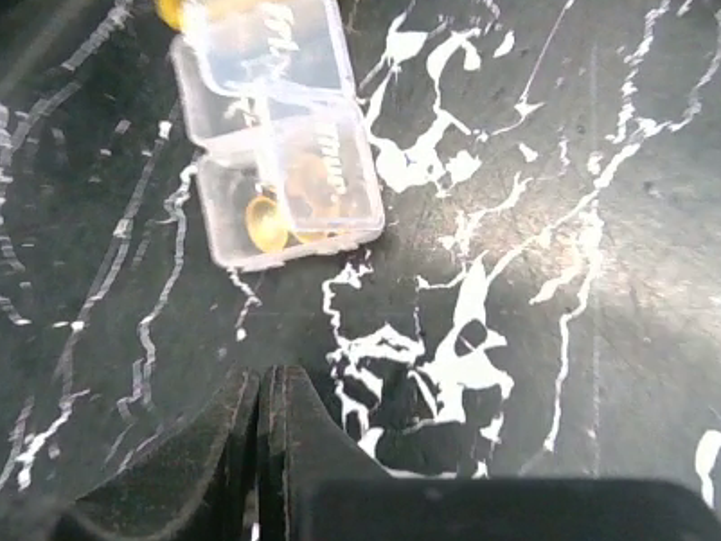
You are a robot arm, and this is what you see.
Point (x=349, y=319) sits 177 mm from the camera.
The vector from point (x=702, y=221) to point (x=349, y=319) has a length of 84 mm.
Point (x=702, y=221) appears at a camera distance of 166 mm.
The camera is separated from point (x=89, y=407) by 187 mm.
